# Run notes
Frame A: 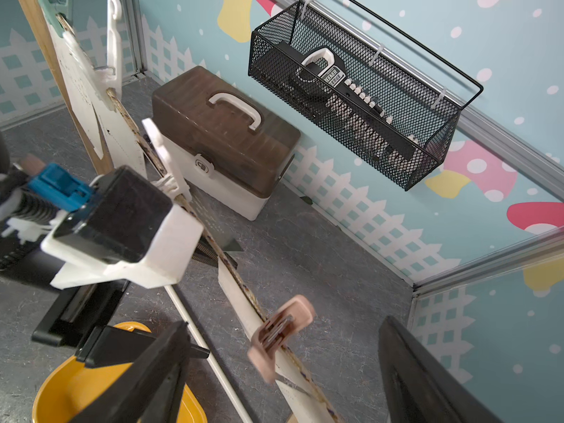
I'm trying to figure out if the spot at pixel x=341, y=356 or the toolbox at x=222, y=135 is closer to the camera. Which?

toolbox at x=222, y=135

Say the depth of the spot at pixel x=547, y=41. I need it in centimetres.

35.3

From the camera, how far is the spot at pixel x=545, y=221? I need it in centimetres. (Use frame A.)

49.3

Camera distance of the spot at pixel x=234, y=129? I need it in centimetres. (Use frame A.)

51.8

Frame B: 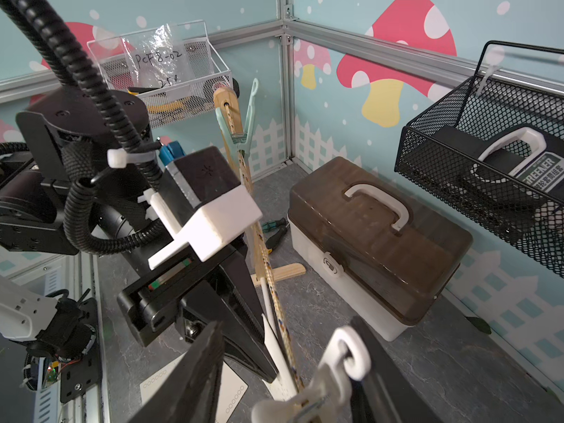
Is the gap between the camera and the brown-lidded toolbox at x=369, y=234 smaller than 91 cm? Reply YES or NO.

YES

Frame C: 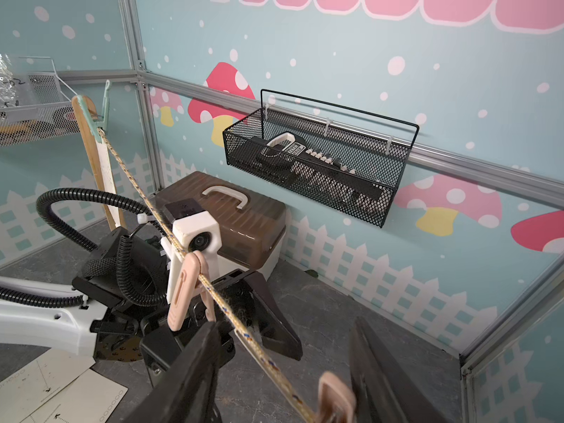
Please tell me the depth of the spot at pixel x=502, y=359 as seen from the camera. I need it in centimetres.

53.8

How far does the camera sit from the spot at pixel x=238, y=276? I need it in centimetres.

25.2

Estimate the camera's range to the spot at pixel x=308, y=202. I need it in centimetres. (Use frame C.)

69.7

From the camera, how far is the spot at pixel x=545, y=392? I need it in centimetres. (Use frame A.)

37.1

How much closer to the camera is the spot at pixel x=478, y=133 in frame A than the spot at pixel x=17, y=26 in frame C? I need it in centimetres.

10.9

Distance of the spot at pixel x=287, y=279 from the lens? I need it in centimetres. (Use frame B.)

61.7

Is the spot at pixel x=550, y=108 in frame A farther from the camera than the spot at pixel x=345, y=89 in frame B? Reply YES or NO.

NO

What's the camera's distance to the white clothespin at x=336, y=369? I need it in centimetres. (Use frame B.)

7.3

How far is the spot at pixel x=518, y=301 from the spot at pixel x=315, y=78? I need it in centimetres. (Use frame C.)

63.7

